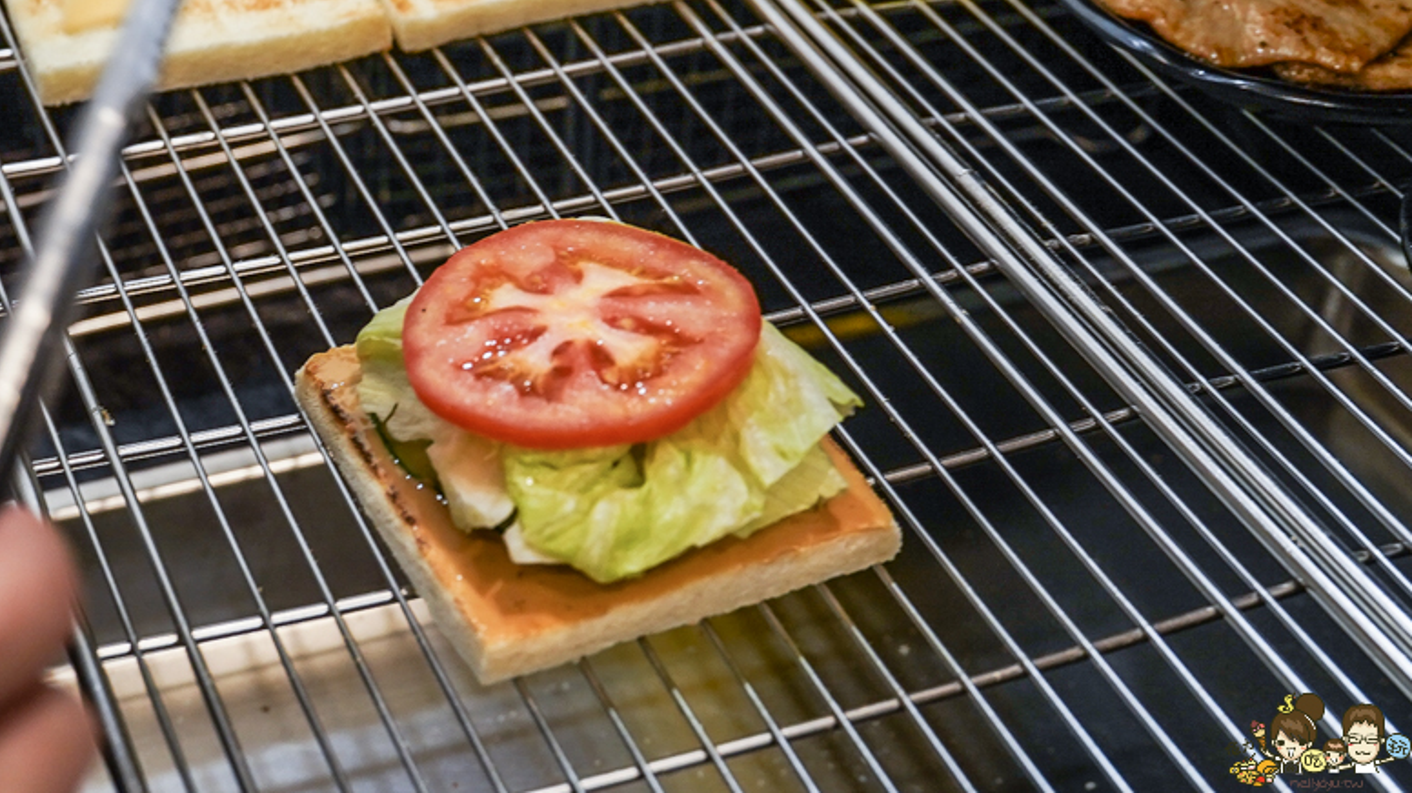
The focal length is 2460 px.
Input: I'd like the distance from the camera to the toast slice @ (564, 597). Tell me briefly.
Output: 55.9 centimetres.
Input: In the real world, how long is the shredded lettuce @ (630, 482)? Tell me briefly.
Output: 11.1 centimetres, roughly.
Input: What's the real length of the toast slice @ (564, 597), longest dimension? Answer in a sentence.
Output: It comes to about 12.0 centimetres.
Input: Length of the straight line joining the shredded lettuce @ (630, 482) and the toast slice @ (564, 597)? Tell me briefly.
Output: Roughly 3.0 centimetres in a straight line.
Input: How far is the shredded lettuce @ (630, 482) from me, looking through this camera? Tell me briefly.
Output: Depth: 56.3 centimetres.
